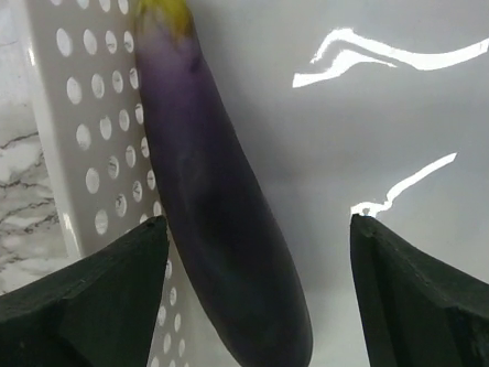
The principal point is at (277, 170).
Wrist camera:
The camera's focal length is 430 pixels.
Report the 3D vector pointing from the gripper's fingertips to the purple eggplant. Axes: x right, y down, z forward. Units: centimetres.
Answer:
(-1.4, 0.8, 2.6)
